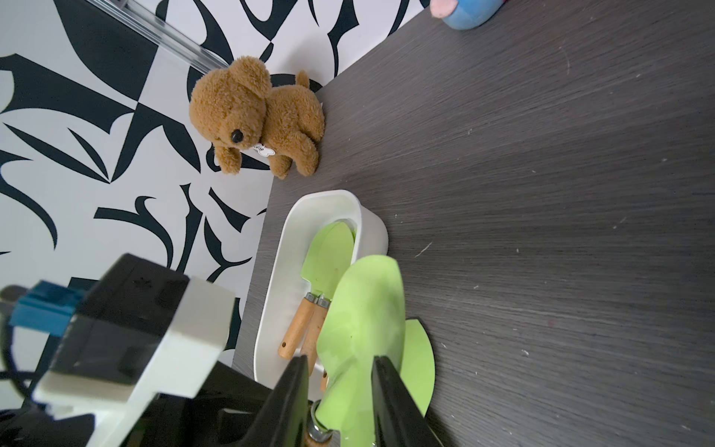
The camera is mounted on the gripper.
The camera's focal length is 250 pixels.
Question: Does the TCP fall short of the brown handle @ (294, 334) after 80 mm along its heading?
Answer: yes

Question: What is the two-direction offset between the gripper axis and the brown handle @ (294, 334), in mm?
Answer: 70 mm to the left, 188 mm down

